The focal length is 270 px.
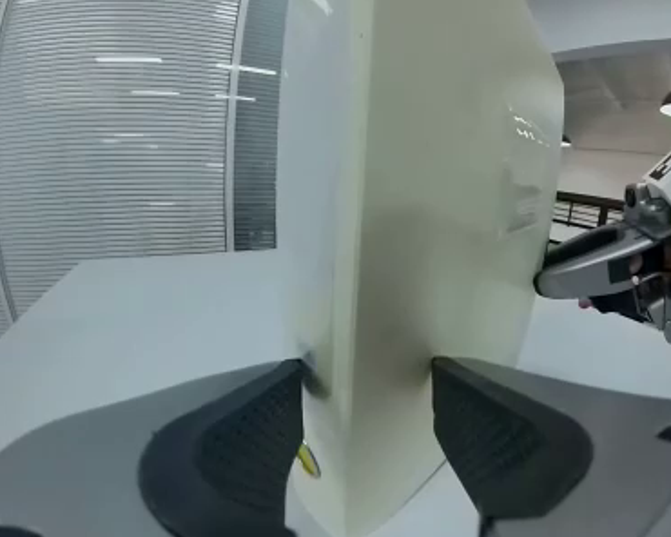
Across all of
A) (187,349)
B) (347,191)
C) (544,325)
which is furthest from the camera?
(544,325)

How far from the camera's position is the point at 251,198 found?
3.698 ft

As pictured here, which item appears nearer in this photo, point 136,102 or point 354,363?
point 354,363

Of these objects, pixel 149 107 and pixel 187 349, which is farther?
pixel 149 107

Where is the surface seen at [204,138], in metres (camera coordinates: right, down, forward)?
(-0.530, -0.492, 0.964)

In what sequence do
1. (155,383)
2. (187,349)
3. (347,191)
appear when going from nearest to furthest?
1. (347,191)
2. (155,383)
3. (187,349)

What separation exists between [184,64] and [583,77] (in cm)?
316.5

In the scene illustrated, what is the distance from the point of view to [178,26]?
757 mm

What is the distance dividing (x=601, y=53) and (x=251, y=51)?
2.458 meters

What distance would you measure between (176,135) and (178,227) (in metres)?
0.363

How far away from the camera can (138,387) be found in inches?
10.38

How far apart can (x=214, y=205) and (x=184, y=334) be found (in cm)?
83.7

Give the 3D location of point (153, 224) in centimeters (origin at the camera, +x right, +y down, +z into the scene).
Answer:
(-72.7, -15.6, 99.5)

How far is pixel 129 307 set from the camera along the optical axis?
414mm

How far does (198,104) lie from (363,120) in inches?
45.74

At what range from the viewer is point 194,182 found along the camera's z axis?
1.010 meters

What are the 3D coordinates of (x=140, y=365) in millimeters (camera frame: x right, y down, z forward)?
(-233, 120, 296)

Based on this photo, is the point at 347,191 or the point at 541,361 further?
the point at 541,361

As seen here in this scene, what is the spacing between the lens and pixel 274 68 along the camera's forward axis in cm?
96.2

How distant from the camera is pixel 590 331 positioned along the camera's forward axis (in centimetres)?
35.0

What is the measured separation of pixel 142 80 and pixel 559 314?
1.447m

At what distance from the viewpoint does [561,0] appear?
1104 mm

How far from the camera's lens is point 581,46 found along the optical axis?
1143 mm
